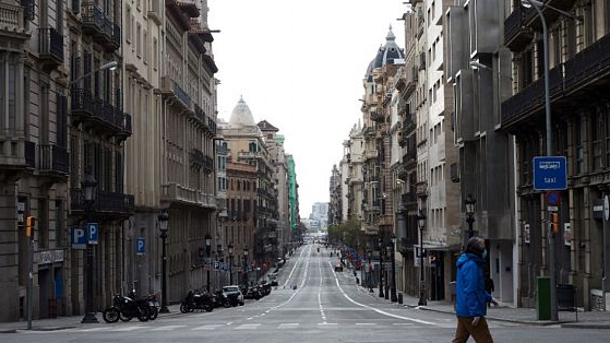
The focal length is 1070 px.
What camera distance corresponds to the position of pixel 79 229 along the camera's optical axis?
4370 centimetres

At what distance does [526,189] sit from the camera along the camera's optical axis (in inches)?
1851

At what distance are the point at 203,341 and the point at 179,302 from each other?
57.0 meters

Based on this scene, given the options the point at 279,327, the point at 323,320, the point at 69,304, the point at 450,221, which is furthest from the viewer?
the point at 450,221

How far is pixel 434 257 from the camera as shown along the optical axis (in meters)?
76.3

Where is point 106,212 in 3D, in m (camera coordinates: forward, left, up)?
(49.96, 9.28, -1.91)

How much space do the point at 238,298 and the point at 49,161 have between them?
3091 cm

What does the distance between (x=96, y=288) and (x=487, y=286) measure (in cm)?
3841

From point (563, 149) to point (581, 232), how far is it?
3912 millimetres

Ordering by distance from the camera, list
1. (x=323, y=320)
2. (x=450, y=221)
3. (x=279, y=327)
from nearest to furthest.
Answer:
(x=279, y=327) → (x=323, y=320) → (x=450, y=221)

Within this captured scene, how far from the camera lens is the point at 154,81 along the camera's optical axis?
71253mm

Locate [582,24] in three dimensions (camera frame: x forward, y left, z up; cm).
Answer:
(3726, -959, 508)

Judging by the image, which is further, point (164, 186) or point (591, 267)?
point (164, 186)

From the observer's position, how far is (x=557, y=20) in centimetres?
4079

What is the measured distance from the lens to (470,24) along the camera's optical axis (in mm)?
55938

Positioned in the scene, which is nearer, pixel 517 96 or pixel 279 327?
pixel 279 327

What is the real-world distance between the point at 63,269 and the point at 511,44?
21811 mm

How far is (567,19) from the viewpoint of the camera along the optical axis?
3919cm

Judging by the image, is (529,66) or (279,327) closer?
(279,327)

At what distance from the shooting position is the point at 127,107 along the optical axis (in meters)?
61.3

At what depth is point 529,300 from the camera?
152 feet

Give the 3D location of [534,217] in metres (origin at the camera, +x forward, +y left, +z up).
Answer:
(46.30, -9.86, -2.00)

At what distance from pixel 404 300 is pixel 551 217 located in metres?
48.8
